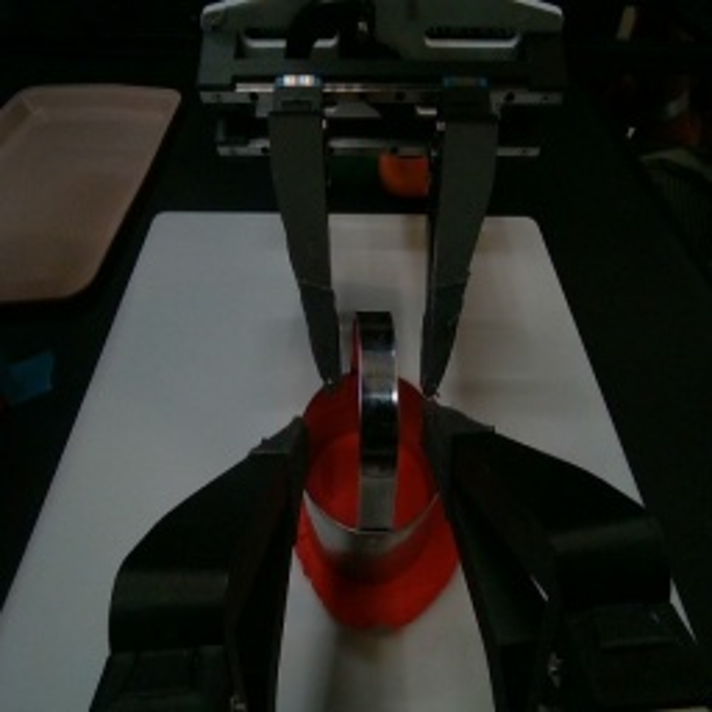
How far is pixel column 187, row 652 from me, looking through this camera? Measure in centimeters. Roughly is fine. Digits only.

7

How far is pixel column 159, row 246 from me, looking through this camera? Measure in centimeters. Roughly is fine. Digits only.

28

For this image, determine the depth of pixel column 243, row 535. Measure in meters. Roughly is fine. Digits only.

0.08

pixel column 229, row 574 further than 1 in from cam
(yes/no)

yes

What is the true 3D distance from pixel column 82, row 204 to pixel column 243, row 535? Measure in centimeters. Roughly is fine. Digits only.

31

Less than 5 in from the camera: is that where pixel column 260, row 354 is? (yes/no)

no

